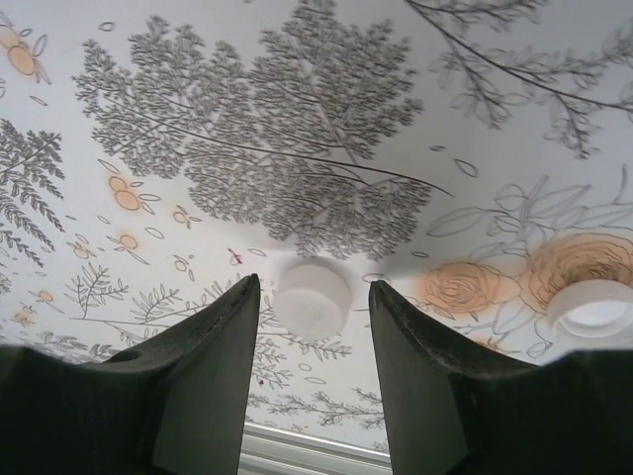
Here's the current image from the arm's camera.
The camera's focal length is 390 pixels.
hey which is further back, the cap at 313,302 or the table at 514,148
The cap
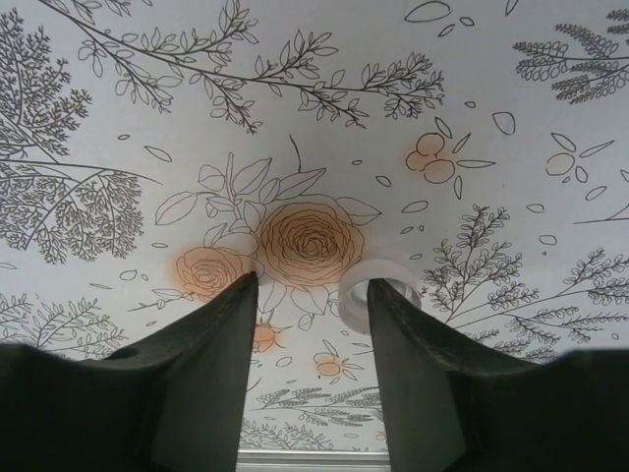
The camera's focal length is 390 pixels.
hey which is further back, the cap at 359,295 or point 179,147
The cap at 359,295
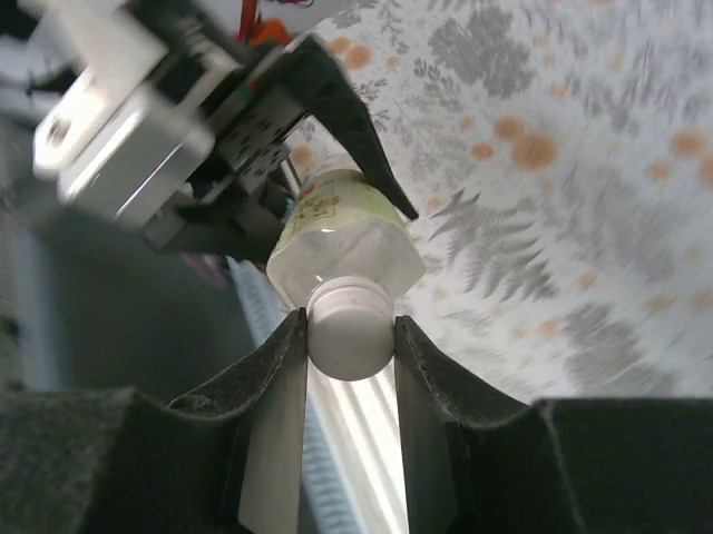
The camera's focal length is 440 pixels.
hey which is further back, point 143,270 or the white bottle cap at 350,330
Point 143,270
